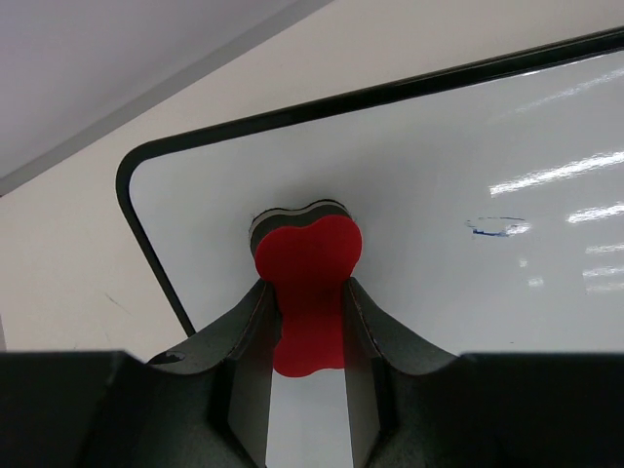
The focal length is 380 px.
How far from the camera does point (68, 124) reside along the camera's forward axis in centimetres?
41.8

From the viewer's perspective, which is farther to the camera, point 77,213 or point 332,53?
point 77,213

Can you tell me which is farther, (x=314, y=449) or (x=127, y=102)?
(x=127, y=102)

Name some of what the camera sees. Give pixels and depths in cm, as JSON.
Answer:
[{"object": "eraser", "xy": [307, 258], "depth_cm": 13.5}]

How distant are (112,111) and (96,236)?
139 millimetres

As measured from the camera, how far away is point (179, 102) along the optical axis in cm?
39.1

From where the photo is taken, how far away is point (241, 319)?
10.0cm

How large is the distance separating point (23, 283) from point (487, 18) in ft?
1.824

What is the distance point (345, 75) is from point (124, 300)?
31.3 cm

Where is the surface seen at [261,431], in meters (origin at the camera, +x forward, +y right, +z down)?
(0.103, -0.014, 0.052)

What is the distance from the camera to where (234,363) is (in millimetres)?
71

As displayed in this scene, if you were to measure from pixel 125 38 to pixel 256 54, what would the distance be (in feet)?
0.383

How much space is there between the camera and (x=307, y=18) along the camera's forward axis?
0.349m

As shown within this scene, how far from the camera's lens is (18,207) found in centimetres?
46.5

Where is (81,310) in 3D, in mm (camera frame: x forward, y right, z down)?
(418, -256, 78)

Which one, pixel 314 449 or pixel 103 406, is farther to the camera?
pixel 314 449

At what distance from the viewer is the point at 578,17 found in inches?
10.82

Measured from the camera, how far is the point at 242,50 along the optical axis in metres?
0.375
